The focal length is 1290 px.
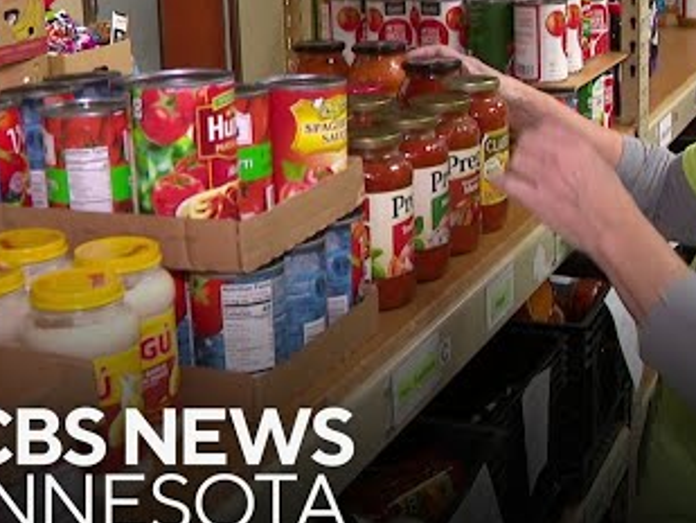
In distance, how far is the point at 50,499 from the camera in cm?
119

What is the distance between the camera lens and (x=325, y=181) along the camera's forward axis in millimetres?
1496

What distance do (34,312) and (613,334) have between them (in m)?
1.58

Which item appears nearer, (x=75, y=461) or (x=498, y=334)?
(x=75, y=461)

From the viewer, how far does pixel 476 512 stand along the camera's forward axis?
6.21 feet

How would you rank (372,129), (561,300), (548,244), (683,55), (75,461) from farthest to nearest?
(683,55)
(561,300)
(548,244)
(372,129)
(75,461)

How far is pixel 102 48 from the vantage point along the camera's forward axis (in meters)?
4.27

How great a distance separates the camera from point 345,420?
1433mm

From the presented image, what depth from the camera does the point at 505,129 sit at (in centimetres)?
205

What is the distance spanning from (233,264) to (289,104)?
0.72 feet

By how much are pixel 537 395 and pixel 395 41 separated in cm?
65

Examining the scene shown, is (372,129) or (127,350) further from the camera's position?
(372,129)

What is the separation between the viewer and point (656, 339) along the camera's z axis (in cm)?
140

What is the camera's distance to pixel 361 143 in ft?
5.49

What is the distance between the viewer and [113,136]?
1.43 m

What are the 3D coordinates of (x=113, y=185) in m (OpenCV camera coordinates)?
(-0.26, -0.08, 1.44)

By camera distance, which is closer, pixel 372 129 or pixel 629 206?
pixel 629 206

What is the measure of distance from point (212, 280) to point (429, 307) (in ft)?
1.36

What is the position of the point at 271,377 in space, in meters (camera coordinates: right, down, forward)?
(-0.08, 0.13, 1.41)

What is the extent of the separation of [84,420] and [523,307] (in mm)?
1507

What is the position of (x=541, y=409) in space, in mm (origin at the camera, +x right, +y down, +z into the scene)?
(335, 255, 2247)

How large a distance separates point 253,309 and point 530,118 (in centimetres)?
94

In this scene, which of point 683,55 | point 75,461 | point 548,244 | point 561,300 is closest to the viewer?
point 75,461
